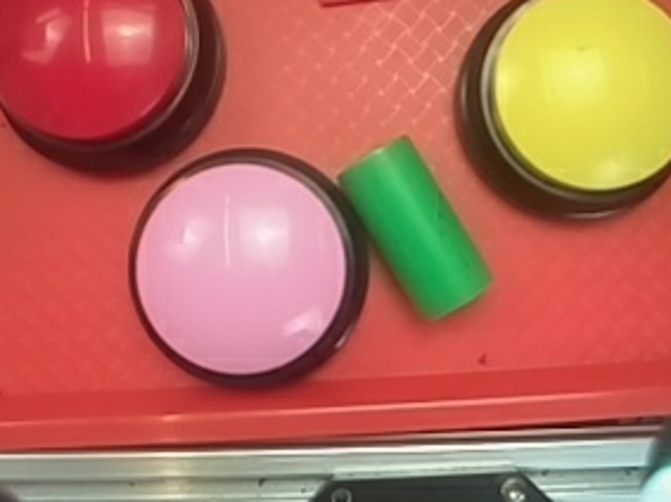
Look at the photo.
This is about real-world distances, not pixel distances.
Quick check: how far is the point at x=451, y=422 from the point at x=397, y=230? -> 7.4 centimeters
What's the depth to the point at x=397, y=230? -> 27.5 centimeters
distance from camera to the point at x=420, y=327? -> 29.5 centimeters
